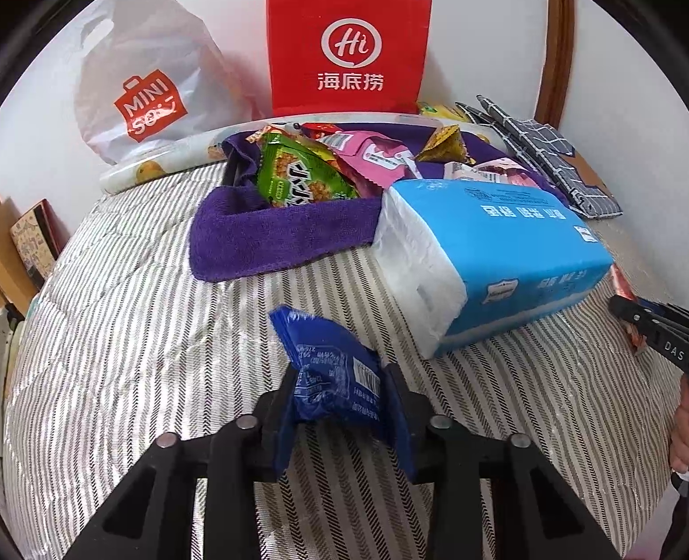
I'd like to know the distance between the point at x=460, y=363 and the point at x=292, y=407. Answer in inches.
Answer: A string stretched from the point at x=460, y=363 to the point at x=292, y=407 would measure 3.6 inches.
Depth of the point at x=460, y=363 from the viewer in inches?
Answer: From where the picture was taken, the point at x=460, y=363 is about 5.0 inches away.
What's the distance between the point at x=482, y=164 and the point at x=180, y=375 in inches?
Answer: The segment joining the point at x=482, y=164 and the point at x=180, y=375 has a length of 12.8 inches.
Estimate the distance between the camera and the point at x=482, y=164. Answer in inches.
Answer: The range from the camera to the point at x=482, y=164 is 10.0 inches.
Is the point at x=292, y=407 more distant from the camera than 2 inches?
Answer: Yes.
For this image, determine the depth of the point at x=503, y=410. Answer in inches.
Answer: Measured from the camera, the point at x=503, y=410 is 4.3 inches away.
